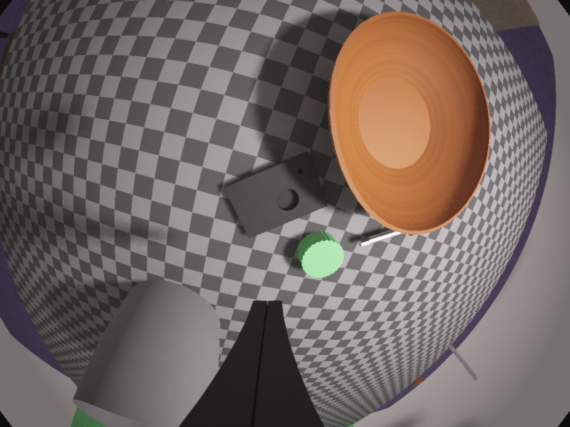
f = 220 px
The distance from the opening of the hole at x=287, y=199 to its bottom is 6 millimetres.
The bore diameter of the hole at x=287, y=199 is 18 millimetres.
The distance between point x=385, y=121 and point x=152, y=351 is 264 millimetres.
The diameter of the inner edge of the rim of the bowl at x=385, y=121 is 170 millimetres.
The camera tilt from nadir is 22 degrees.
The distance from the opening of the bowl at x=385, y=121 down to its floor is 50 millimetres.
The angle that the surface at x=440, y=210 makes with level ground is 63 degrees.
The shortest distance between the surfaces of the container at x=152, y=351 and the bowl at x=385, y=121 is 169 millimetres.
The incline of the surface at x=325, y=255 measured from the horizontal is 0 degrees.
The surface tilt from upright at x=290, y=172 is 90 degrees.
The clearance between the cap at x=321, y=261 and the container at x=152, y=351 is 108 millimetres.
